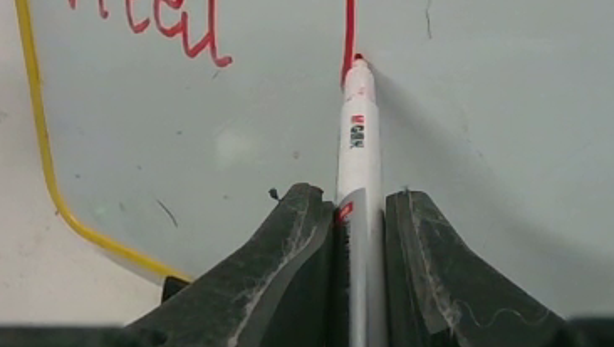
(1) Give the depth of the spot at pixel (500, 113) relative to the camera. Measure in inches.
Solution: About 7.6 in
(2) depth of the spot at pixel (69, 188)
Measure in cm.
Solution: About 33.8 cm
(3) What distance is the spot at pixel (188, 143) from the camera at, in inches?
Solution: About 10.9 in
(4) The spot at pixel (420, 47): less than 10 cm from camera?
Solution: No
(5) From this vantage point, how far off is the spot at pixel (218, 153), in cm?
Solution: About 26.9 cm
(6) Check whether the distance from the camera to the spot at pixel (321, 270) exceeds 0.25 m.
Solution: No
